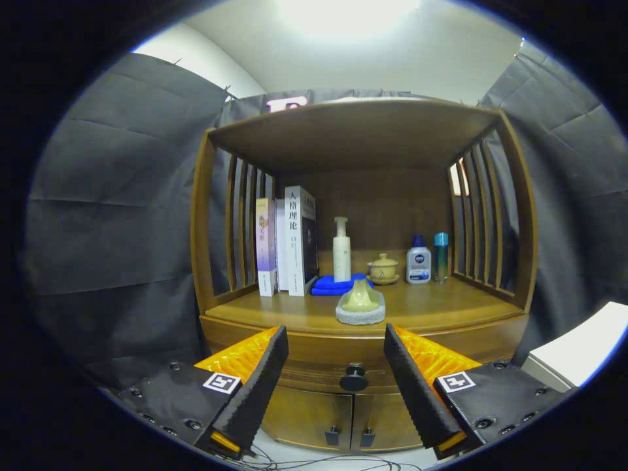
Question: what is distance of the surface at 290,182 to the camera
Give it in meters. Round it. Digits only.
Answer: 0.67

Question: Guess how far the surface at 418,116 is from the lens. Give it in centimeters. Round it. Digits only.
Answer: 29

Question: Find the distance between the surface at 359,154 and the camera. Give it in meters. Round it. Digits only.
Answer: 0.49

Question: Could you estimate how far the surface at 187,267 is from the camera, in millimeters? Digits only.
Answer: 840

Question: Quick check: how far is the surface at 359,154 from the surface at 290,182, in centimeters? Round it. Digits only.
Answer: 26

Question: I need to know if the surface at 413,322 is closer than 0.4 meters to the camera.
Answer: Yes.

